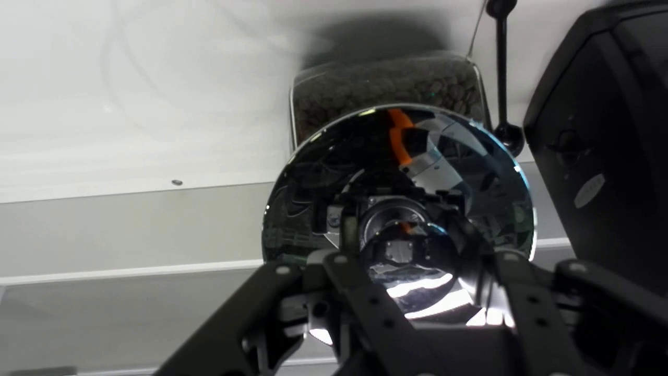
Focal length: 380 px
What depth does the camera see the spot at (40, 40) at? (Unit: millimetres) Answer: 294 millimeters.
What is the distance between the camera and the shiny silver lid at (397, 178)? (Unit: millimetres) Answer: Roughly 181 millimeters from the viewpoint.
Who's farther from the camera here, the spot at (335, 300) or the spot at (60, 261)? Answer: It's the spot at (60, 261).
